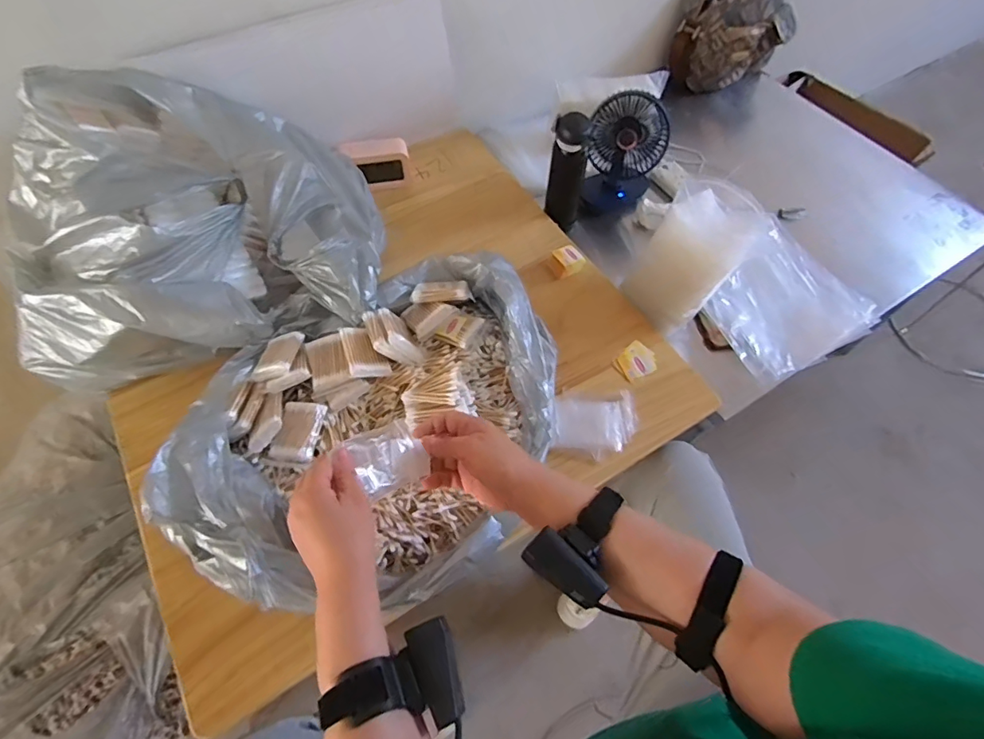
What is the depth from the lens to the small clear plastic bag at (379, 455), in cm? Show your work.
Opposite edges: (356, 476), (422, 445)
True span across the view ≈ 7.4 cm
Span in the image = √((422 - 356)² + (476 - 445)²) = 73 px
Focal length ≈ 500 px
Distance = focal length × true span / span in the image = 500 × 7.4 / 73 = 50.7 cm
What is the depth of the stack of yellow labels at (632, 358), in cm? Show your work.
Opposite edges: (623, 376), (650, 349)
True span across the view ≈ 6.0 cm
Span in the image = √((650 - 623)² + (376 - 349)²) = 38 px
Distance = focal length × true span / span in the image = 500 × 6.0 / 38 = 78.9 cm
